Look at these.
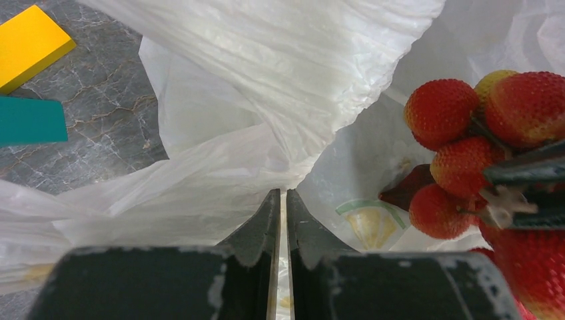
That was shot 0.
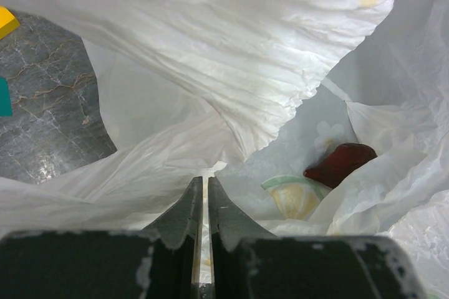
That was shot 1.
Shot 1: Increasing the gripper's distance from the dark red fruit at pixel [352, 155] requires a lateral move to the left.
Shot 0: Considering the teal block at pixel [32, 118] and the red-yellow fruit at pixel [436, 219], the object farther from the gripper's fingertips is the teal block.
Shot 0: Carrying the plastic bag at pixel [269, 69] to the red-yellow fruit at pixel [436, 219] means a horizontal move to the right in the frame.
